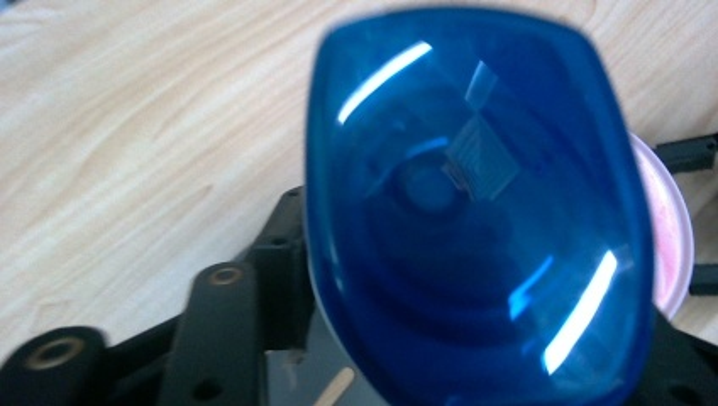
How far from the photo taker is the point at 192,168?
21.2 centimetres

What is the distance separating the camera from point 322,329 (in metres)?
0.187

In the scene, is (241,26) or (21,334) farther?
(241,26)

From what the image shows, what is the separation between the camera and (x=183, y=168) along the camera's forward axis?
0.212 meters

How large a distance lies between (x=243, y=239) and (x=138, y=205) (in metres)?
0.063

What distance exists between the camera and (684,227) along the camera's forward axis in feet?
0.431

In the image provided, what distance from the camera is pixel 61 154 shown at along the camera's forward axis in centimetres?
21.3

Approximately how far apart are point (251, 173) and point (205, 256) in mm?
52

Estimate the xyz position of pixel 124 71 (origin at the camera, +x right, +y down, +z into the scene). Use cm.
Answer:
(-14.8, -8.3, 22.9)

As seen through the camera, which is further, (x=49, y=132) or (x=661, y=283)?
(x=49, y=132)

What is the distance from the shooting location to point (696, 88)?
235 millimetres

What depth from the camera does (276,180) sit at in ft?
0.692

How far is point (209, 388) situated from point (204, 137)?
0.194 m

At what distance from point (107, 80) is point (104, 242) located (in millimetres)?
104

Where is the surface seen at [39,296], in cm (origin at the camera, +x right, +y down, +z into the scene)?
(-16.6, 4.9, 19.0)

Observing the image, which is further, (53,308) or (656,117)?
(656,117)

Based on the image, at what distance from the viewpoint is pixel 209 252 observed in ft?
0.650
